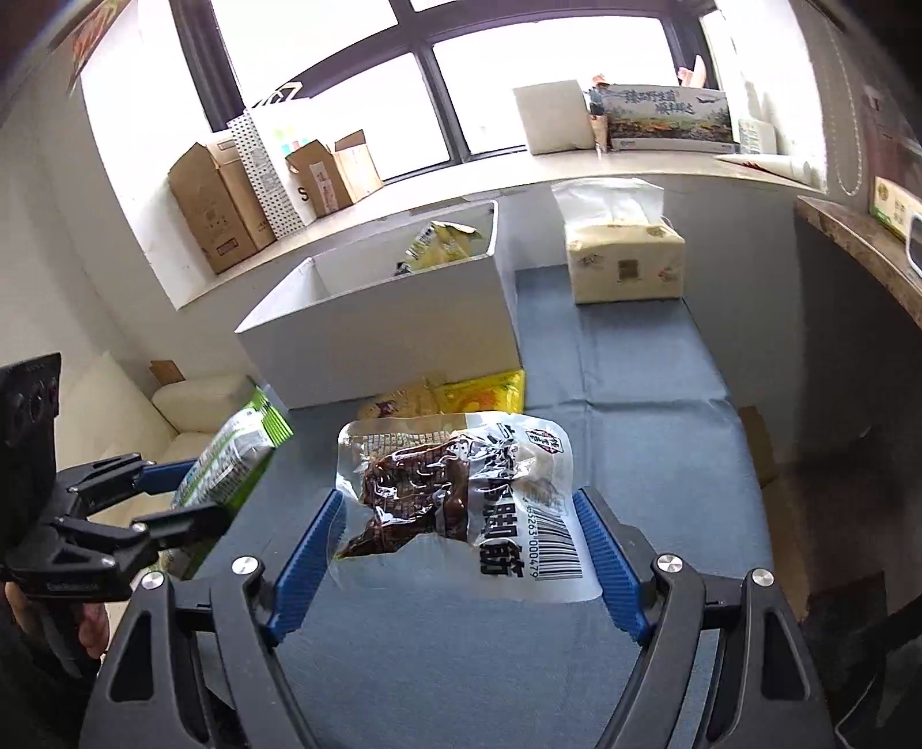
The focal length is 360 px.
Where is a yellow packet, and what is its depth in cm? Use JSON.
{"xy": [501, 391], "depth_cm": 29.9}
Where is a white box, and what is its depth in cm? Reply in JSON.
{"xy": [347, 329], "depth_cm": 31.3}
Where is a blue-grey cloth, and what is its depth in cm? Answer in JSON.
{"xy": [382, 669], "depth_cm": 16.9}
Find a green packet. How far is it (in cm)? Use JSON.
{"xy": [231, 464], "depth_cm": 14.4}
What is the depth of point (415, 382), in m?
0.348
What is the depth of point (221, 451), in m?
0.150
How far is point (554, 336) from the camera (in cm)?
35.5
